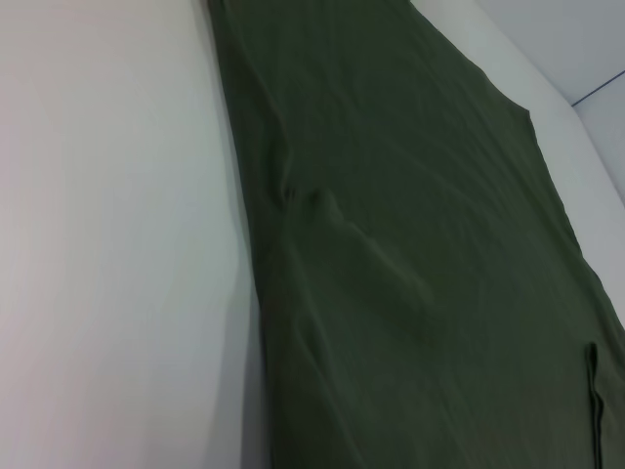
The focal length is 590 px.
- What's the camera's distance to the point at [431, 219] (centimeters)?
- about 41 cm
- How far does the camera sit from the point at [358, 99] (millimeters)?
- about 425 mm
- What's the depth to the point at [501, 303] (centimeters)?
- about 42 cm
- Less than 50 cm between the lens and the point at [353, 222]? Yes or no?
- yes
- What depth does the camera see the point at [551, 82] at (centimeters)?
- about 107 cm
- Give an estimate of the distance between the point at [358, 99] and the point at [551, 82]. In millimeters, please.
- about 784 mm
